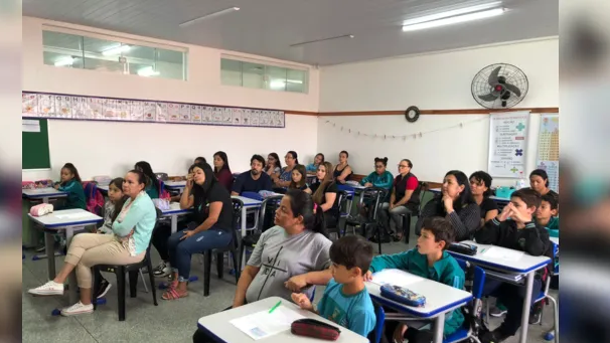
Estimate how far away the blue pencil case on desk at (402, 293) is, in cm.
200.6
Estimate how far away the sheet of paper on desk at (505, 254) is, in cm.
282.0
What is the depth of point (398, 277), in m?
2.38
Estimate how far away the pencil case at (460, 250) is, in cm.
286.1
